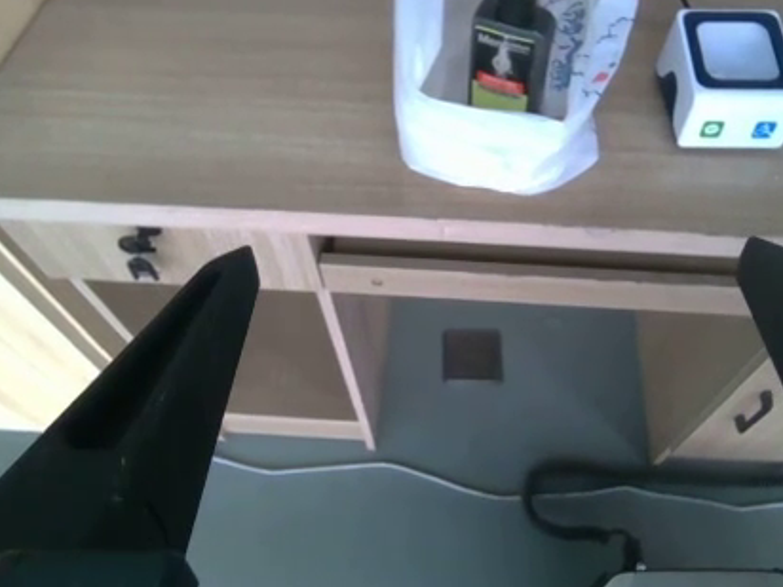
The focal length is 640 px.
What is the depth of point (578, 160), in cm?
52.4
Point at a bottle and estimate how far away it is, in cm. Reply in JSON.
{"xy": [515, 23], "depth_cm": 49.2}
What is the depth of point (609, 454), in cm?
114.7
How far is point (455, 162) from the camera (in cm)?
48.3
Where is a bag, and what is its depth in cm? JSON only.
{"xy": [506, 152], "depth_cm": 47.1}
